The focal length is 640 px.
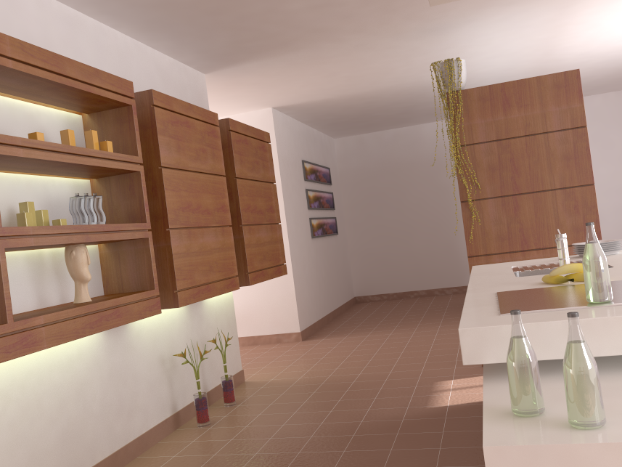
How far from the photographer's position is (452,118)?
15.1 ft

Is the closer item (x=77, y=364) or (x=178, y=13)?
(x=77, y=364)

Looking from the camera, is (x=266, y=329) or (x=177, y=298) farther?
(x=266, y=329)

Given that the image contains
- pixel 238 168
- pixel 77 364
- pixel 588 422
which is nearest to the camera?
pixel 588 422

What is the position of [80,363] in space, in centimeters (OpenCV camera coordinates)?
(-115, 65, 319)

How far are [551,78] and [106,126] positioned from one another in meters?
3.02

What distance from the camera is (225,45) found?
14.8 ft

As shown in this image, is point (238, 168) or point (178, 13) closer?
point (178, 13)

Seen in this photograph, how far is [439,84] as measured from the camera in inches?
185

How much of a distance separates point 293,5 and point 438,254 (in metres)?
6.05

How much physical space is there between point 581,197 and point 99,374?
332 cm

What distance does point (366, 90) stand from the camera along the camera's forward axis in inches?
260

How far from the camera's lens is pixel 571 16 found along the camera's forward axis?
4918 mm

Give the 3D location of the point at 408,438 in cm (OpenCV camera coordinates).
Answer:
(50, 105, 333)

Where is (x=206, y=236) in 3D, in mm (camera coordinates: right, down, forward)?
(-641, 18, 3936)

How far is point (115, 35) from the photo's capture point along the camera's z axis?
3.91 metres

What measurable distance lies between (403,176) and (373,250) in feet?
3.87

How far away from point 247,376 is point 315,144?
398 cm

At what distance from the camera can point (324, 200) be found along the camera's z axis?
8588 mm

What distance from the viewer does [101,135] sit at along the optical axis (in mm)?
3312

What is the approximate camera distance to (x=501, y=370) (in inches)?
73.5

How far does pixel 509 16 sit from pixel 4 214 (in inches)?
146

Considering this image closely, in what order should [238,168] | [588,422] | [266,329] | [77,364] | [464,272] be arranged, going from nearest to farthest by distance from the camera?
[588,422] → [77,364] → [238,168] → [266,329] → [464,272]
